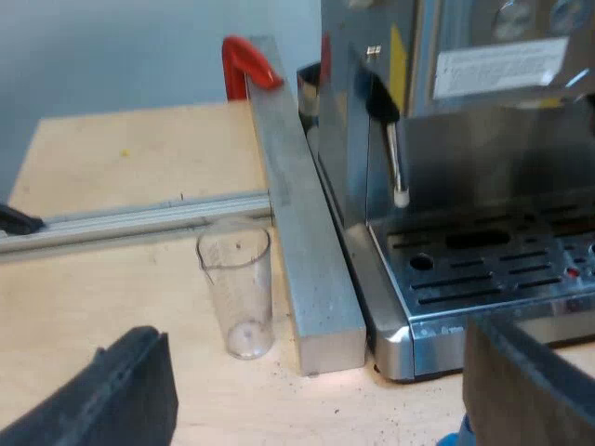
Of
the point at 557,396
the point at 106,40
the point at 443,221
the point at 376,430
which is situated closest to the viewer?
the point at 557,396

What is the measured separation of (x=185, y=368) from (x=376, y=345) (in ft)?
0.506

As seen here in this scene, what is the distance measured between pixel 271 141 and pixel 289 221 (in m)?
0.137

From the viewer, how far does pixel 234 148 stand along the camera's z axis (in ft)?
2.260

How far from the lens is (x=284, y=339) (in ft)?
1.547

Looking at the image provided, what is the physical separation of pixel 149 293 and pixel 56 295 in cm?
8.4

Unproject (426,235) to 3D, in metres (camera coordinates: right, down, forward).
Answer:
(0.103, -0.001, 0.477)

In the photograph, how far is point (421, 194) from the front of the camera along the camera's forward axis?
486mm

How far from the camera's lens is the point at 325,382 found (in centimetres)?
43.9

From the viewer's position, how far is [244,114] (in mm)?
748

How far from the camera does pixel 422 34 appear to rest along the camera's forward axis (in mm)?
276

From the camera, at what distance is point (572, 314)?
1.386ft

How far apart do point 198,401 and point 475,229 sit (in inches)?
10.48

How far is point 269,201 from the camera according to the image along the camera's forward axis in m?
0.565

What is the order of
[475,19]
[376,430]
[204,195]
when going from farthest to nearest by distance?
[204,195] → [376,430] → [475,19]

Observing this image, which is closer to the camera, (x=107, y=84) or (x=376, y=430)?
(x=376, y=430)

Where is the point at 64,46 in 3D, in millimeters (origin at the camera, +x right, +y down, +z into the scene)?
(-474, -377, 1123)

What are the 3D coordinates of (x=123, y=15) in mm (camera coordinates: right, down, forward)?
(-355, -434, 1112)

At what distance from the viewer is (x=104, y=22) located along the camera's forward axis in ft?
3.650

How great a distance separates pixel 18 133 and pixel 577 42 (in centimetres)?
120.1

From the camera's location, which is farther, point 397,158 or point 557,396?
point 397,158

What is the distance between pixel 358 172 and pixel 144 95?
2.921 feet

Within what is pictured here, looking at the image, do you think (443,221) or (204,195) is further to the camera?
(204,195)
